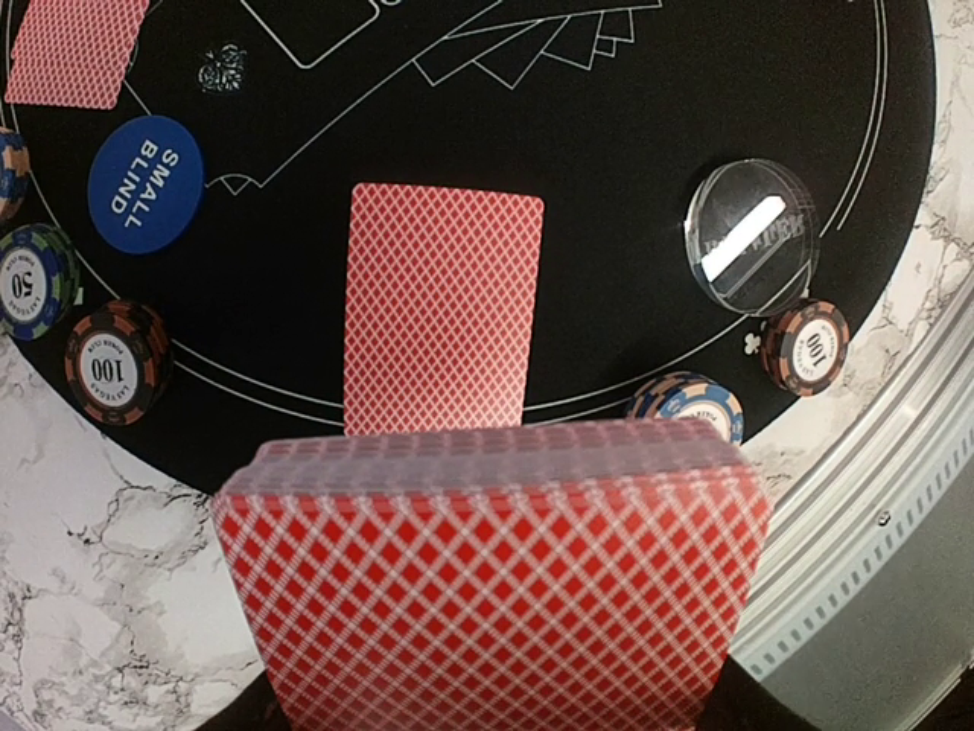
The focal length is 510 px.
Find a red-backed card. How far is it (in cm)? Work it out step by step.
Position in the image: (442, 258)
Endpoints: (345, 307), (532, 319)
Size in the image = √((532 − 345)² + (319 − 307)²) = 187 px
Physical size ≈ 6.3 cm
Depth = focal length × physical size / size in the image = 510 × 6.3 / 187 = 17.2 cm
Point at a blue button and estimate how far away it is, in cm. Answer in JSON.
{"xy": [146, 168], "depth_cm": 13.7}
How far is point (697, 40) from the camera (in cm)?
15.4
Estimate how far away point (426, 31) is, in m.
0.143
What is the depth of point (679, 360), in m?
0.188
